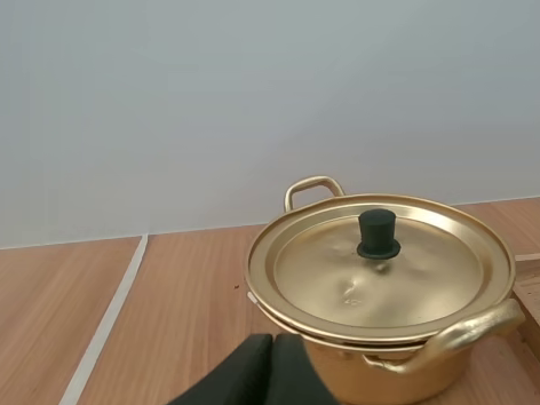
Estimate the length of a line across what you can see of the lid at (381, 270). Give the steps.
Actual size ≈ 16.5 cm
Endpoints: (247, 270), (514, 270)
Size in the image = 514 − 247 = 267 px
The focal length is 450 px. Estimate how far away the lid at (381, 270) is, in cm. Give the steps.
Distance = focal length × actual size ÷ size in the image = 450 × 16.5 ÷ 267 = 27.8 cm
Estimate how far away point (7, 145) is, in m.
0.430
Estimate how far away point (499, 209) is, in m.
0.491
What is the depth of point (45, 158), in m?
0.440
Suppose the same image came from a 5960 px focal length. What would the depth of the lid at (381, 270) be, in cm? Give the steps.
Distance = focal length × actual size ÷ size in the image = 5960 × 16.5 ÷ 267 = 368.3 cm
